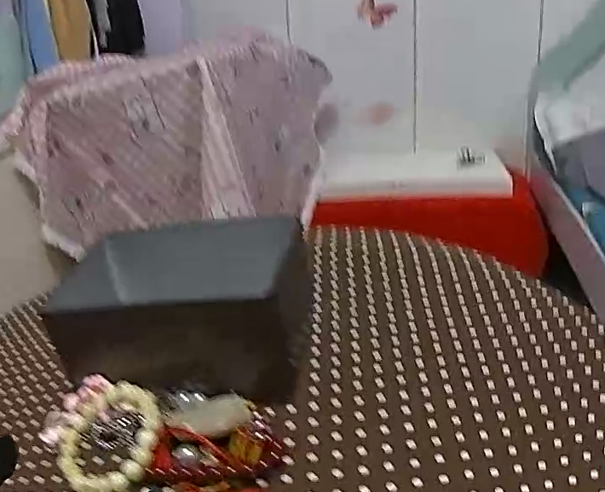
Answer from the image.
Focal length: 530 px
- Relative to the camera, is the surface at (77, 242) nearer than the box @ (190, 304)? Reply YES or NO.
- NO.
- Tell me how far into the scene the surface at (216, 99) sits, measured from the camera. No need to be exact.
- 99 cm.
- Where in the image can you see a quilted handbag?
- Not in the image.
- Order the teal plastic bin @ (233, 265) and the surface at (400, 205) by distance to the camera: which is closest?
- No teal plastic bin in this image.
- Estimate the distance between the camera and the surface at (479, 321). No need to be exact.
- 32 cm.
